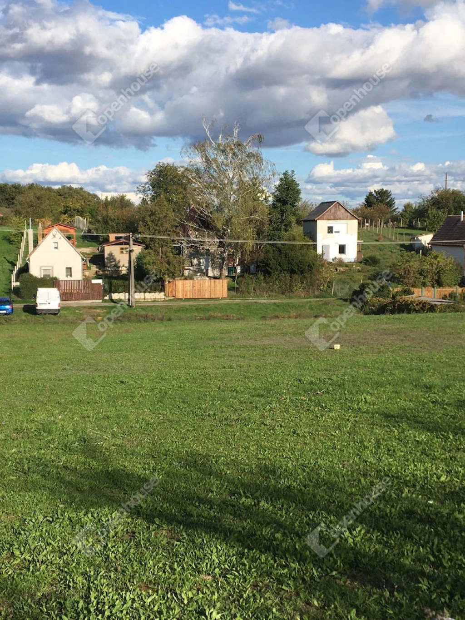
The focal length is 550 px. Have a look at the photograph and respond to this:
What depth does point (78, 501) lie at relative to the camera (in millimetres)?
6883

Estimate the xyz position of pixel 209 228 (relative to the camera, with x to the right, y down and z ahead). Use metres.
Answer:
(-2.67, -9.32, 62.69)

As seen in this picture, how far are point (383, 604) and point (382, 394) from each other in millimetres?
8298

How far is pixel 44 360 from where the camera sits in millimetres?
21625

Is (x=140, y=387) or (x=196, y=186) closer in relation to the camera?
(x=140, y=387)

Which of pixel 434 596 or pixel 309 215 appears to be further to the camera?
pixel 309 215

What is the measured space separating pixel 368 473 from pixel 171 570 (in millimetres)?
3346

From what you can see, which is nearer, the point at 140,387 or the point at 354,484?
the point at 354,484

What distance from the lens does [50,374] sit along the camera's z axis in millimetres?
18078

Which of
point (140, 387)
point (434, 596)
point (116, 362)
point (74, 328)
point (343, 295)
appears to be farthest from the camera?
point (343, 295)

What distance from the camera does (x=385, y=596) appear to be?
464 cm

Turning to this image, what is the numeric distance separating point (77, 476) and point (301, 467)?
10.5 ft

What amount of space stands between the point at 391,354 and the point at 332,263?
4343 centimetres

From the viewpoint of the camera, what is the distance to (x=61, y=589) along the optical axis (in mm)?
4934

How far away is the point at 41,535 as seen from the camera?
235 inches

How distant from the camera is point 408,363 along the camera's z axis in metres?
17.0

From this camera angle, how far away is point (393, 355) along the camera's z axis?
19.0 m

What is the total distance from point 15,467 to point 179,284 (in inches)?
1831

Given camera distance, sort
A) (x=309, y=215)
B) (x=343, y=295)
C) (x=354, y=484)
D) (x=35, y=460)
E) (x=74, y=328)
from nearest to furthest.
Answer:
(x=354, y=484)
(x=35, y=460)
(x=74, y=328)
(x=343, y=295)
(x=309, y=215)

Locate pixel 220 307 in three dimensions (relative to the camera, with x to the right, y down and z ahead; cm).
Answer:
(-107, -23, 4719)

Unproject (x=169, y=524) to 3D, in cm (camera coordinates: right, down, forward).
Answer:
(-70, 240, 613)

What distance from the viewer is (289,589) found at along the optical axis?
484 centimetres

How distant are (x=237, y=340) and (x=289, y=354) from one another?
570 cm
